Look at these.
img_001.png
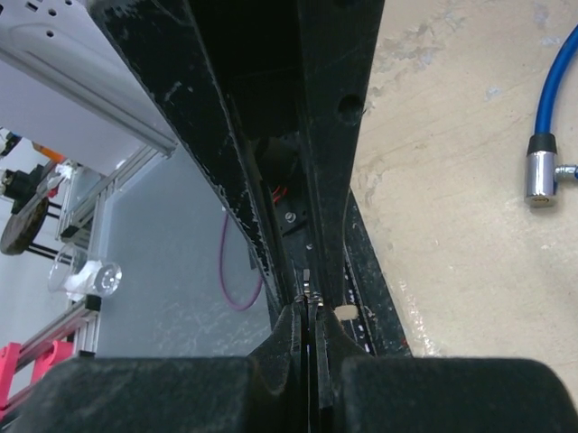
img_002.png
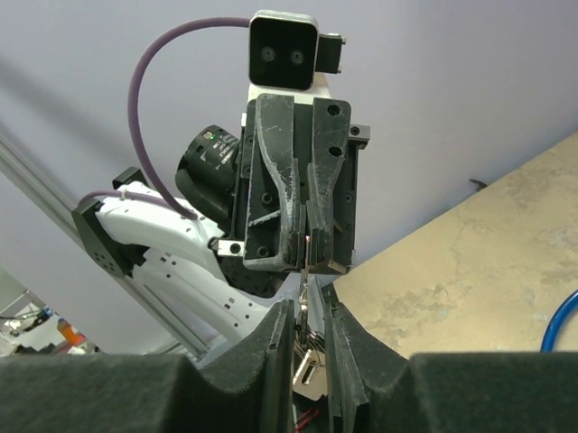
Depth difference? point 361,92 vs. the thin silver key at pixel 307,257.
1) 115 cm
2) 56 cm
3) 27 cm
2
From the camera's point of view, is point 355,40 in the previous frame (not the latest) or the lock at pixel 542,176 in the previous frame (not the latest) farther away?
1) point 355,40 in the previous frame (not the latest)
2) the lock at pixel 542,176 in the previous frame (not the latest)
2
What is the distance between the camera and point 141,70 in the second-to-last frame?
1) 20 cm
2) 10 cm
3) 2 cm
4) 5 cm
2
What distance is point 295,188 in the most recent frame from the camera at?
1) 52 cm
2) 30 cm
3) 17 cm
3
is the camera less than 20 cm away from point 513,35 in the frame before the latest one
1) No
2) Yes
1
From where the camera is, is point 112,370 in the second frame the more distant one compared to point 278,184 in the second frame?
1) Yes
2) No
2
